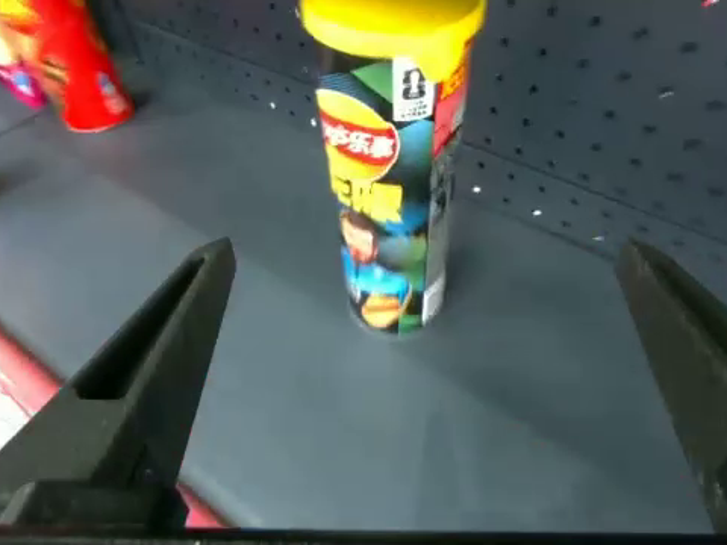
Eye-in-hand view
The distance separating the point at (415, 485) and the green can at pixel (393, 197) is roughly 15.7 cm.
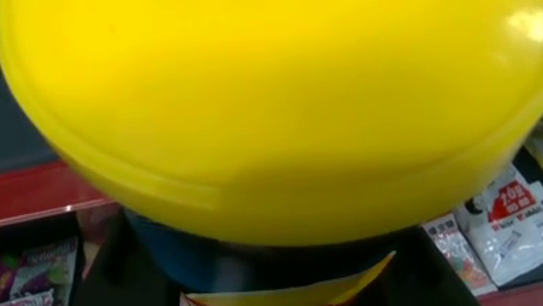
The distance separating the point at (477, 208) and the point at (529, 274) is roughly 11.0 cm.
